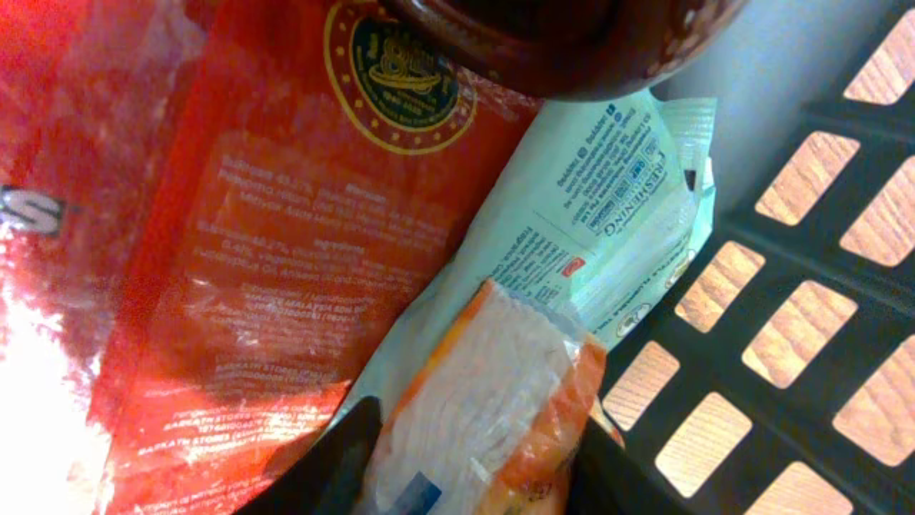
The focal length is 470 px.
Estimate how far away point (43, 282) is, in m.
0.063
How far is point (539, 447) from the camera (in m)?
0.071
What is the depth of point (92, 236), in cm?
6.3
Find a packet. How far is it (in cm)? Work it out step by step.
Position in the image: (481, 434)
Opposite edges: (406, 392), (576, 443)
Size in the image = sqrt((576 - 406)**2 + (443 - 392)**2) = 177 px
True size ~ 2.8 cm
Depth = focal length * true size / size in the image = 470 * 2.8 / 177 = 7.4 cm
